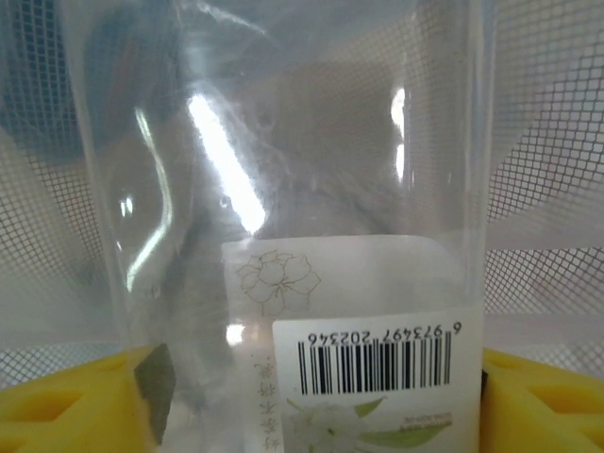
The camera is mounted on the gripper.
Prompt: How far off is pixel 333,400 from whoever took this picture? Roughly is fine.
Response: 7 cm.

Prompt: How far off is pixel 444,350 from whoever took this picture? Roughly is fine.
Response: 7 cm.

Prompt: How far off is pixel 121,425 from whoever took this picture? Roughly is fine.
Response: 7 cm.

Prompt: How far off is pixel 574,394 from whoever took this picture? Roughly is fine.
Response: 7 cm.

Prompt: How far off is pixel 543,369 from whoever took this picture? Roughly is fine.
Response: 7 cm.

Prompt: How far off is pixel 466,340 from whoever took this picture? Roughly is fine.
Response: 7 cm.

